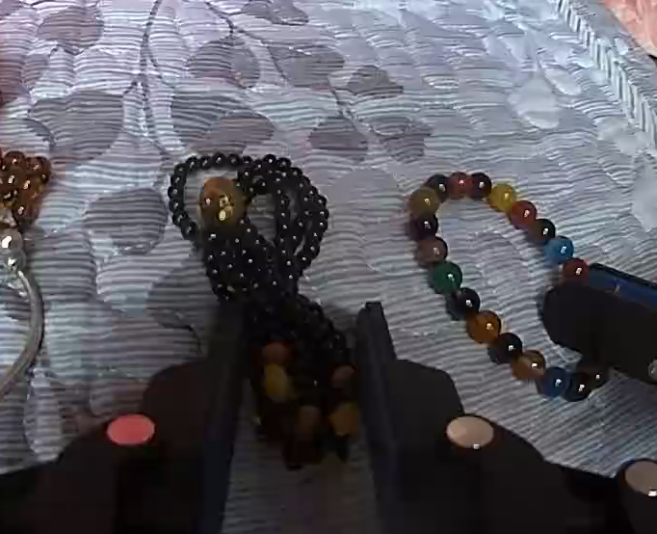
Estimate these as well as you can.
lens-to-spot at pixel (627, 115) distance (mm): 227
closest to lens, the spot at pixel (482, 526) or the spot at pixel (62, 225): spot at pixel (482, 526)
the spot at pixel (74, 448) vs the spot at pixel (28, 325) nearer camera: spot at pixel (74, 448)
